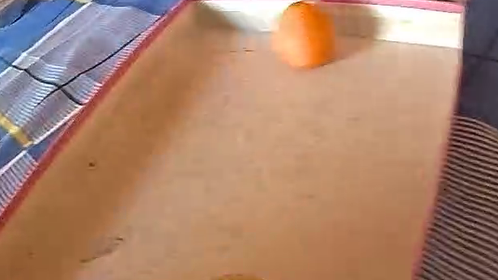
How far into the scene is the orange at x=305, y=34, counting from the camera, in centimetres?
27.5 cm.

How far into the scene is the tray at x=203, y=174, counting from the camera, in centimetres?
25.5 cm.

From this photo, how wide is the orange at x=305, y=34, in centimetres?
3.7 cm.

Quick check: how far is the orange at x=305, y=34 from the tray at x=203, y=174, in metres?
0.101 m.

